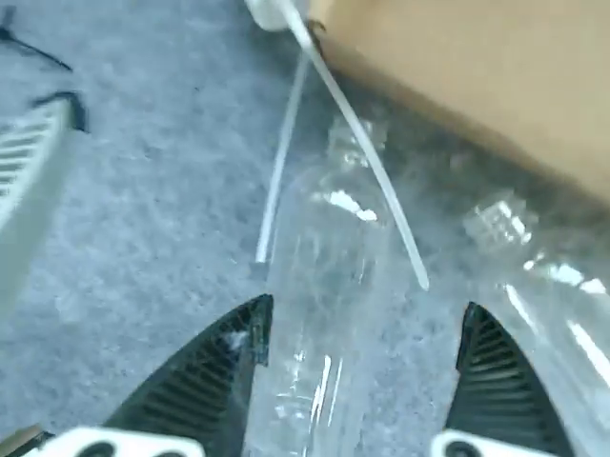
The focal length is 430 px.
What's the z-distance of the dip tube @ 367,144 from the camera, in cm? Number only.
15.7
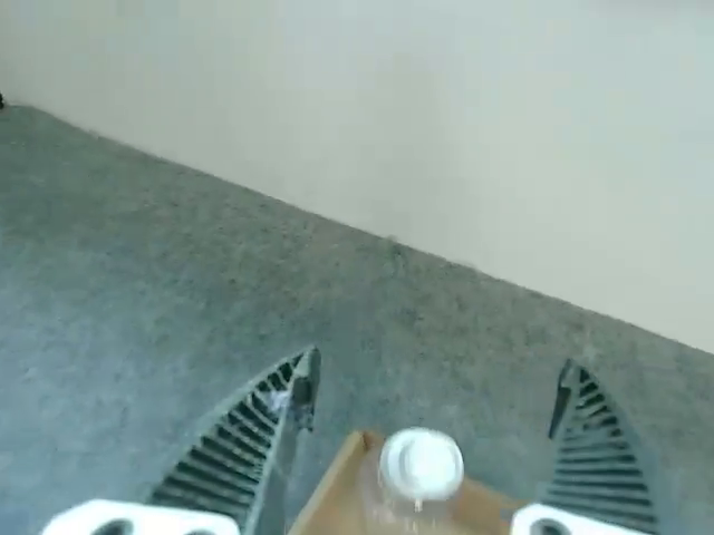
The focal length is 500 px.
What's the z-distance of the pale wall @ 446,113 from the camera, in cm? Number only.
29.9
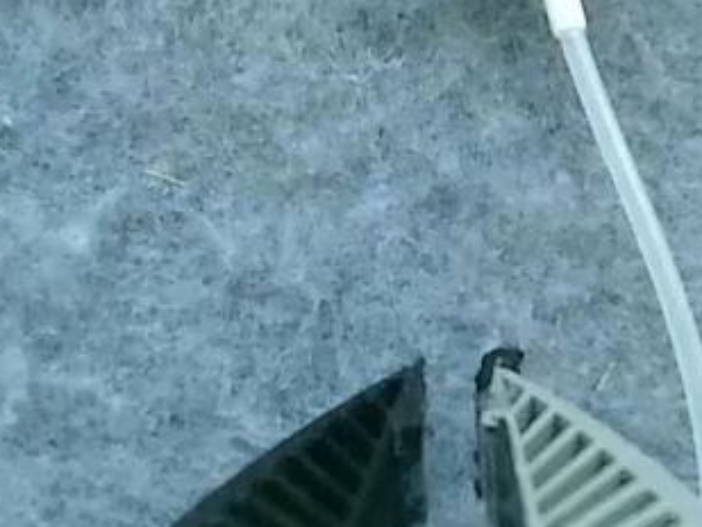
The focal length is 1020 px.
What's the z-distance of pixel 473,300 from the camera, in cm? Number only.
13.5
